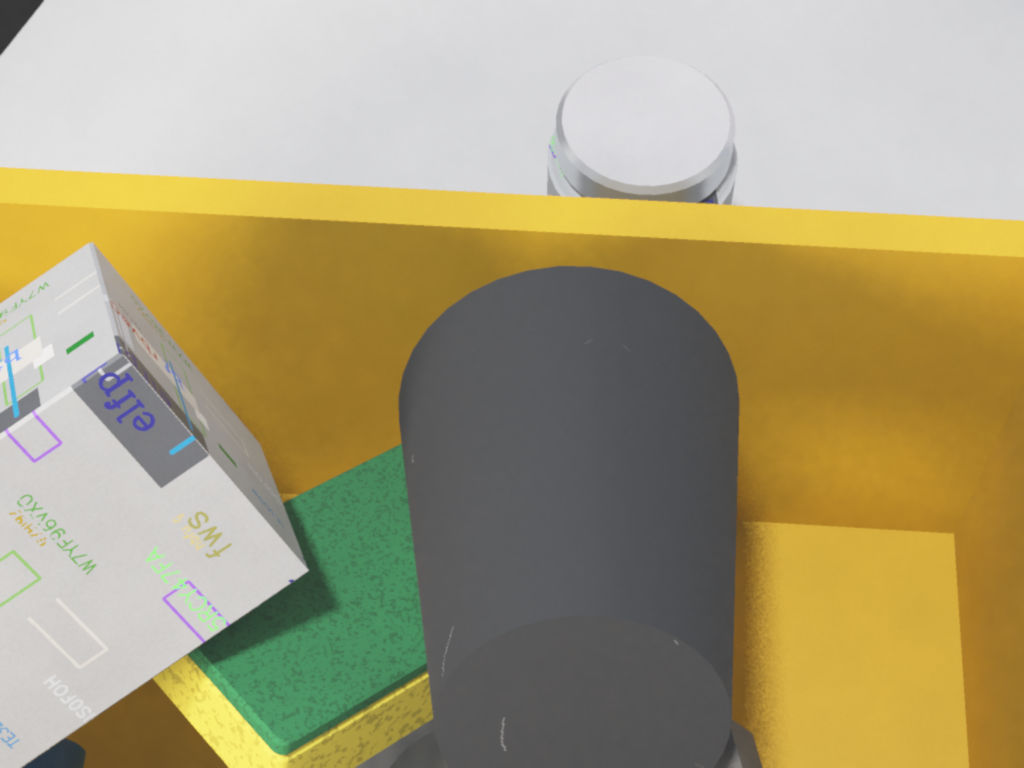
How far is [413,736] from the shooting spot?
578 millimetres

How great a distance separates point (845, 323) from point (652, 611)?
0.587 feet

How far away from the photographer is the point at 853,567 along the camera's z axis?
619 millimetres

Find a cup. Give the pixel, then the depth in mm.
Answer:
(574,523), 380 mm

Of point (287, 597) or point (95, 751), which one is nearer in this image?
point (287, 597)

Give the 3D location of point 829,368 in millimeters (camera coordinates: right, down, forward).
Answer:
(97, -5, 539)

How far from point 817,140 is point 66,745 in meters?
0.381

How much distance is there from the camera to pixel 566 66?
2.440ft

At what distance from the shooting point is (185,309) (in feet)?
1.759

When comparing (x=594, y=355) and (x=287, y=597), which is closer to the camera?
(x=594, y=355)

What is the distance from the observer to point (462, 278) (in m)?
0.511

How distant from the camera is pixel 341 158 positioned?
0.719 metres

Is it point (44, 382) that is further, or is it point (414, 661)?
point (414, 661)

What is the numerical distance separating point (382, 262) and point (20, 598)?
0.497 ft

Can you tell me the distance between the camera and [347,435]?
596mm

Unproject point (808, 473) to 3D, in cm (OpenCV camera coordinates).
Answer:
(10.0, 3.0, 59.6)

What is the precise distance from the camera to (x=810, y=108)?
0.731 meters

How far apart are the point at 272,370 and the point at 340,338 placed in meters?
0.032
